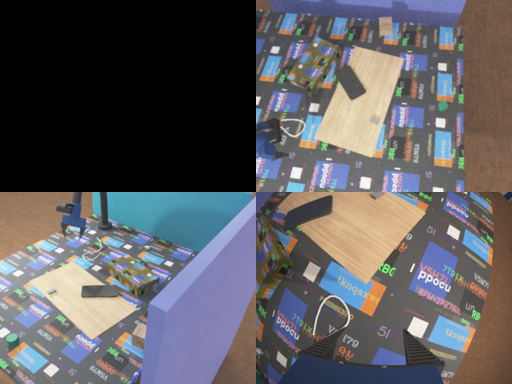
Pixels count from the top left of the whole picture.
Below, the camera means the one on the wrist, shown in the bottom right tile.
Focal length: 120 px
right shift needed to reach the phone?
no
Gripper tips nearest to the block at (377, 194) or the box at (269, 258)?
the box
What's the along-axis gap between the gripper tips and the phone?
0.143 metres
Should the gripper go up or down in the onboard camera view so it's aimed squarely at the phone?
up
